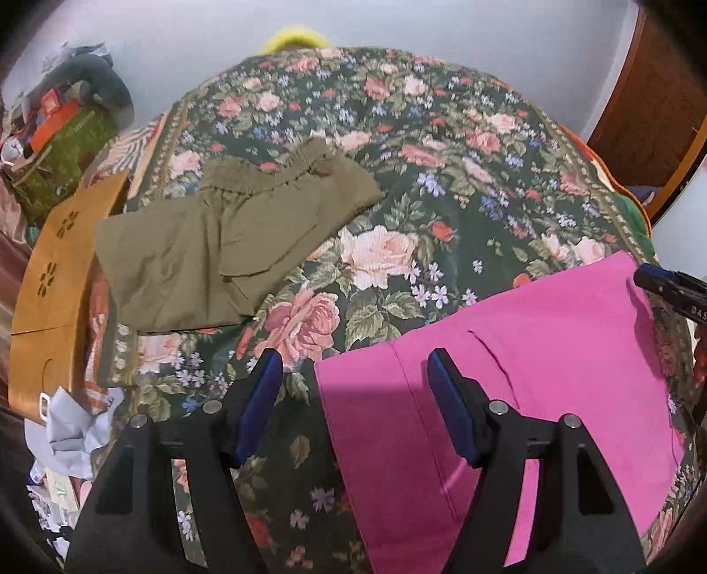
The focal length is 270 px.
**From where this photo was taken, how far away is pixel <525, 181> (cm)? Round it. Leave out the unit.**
30

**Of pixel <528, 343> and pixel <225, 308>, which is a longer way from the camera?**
pixel <225, 308>

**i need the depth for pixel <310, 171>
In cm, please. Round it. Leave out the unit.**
29

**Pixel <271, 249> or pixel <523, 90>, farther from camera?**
pixel <523, 90>

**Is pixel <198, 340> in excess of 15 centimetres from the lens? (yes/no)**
Yes

